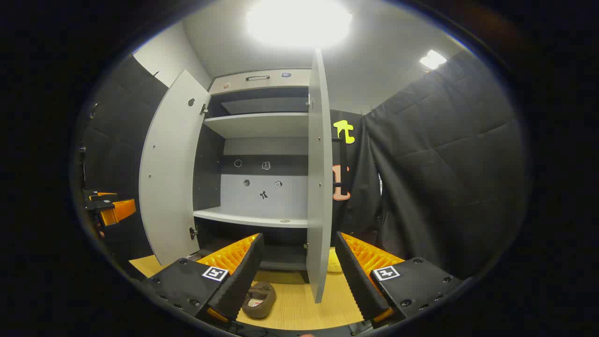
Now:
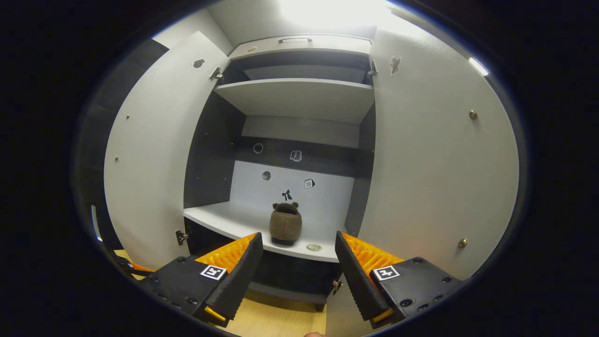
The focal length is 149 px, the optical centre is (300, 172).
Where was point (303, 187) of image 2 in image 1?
[274, 187]
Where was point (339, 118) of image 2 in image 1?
[293, 135]
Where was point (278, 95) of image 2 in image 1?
[249, 125]
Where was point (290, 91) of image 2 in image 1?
[257, 122]
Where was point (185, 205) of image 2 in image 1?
[194, 208]
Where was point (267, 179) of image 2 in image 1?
[247, 184]
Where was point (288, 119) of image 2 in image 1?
[257, 139]
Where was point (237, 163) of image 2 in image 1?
[222, 176]
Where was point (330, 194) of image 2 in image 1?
[294, 190]
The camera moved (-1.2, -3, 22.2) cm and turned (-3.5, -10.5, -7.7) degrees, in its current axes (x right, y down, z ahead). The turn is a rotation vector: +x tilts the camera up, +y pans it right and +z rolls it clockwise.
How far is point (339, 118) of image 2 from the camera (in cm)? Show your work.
Match in image 1: (293, 135)
Lens distortion: too large to triangulate
Depth: about 51.5 cm
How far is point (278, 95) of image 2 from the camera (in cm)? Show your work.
Match in image 1: (249, 125)
Lens distortion: too large to triangulate
Depth: about 40.1 cm
